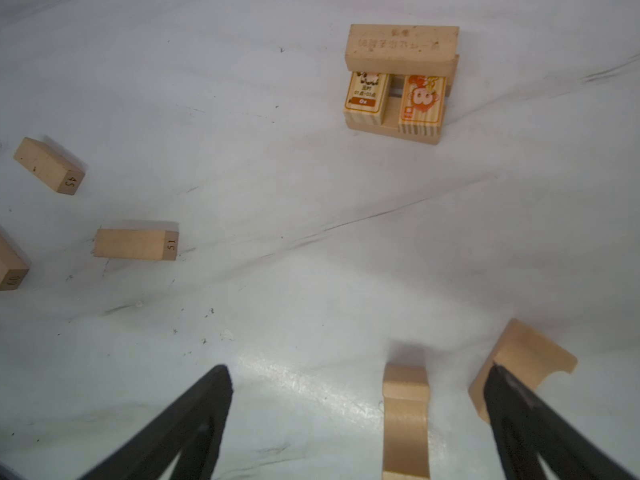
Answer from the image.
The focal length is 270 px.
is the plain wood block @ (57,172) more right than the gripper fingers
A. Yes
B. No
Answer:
B
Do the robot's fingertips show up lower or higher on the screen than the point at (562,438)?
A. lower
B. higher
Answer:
B
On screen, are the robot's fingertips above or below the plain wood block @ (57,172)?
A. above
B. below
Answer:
B
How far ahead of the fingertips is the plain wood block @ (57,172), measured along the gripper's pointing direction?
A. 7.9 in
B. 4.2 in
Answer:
A
